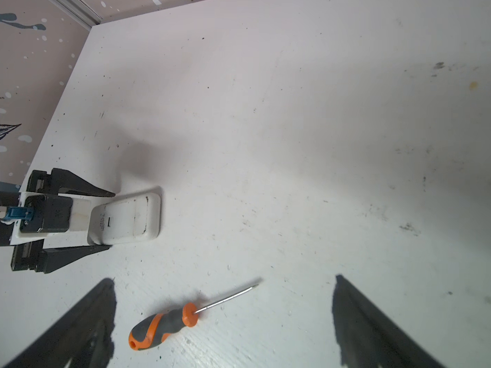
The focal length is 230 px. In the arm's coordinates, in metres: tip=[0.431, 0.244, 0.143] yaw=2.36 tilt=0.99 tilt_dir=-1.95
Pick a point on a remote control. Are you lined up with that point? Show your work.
Remote control: pixel (130, 218)
Going straight down, the gripper lands at: (299, 276)
Gap right in the image ~ -0.206 m
Gap up in the image ~ 0.060 m
Image right, in the arm's axes = (cos(yaw), sin(yaw)) = (cos(2.36), sin(2.36)) = (-0.710, 0.704)
Image up, in the arm's axes = (-sin(yaw), cos(yaw)) = (-0.704, -0.710)
Move = gap right * image right + gap up * image up = -0.206 * (-0.710, 0.704) + 0.060 * (-0.704, -0.710) = (0.104, -0.188) m
Target = tip + move = (0.431, 0.244) + (0.104, -0.188) = (0.535, 0.056) m
Distance to move = sqrt(0.104**2 + (-0.188)**2) = 0.215 m
Lined up (within 0.02 m)? 0.215 >= 0.02, so no
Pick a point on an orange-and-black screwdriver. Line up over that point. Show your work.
Orange-and-black screwdriver: pixel (162, 325)
Going straight down, the gripper lands at: (299, 276)
Gap right in the image ~ -0.135 m
Gap up in the image ~ -0.043 m
Image right, in the arm's axes = (cos(yaw), sin(yaw)) = (cos(2.36), sin(2.36)) = (-0.710, 0.704)
Image up, in the arm's axes = (-sin(yaw), cos(yaw)) = (-0.704, -0.710)
Move = gap right * image right + gap up * image up = -0.135 * (-0.710, 0.704) + (-0.043) * (-0.704, -0.710) = (0.126, -0.065) m
Target = tip + move = (0.431, 0.244) + (0.126, -0.065) = (0.557, 0.179) m
Distance to move = sqrt(0.126**2 + (-0.065)**2) = 0.142 m
Lined up before moving (within 0.02 m)? 0.142 >= 0.02, so no
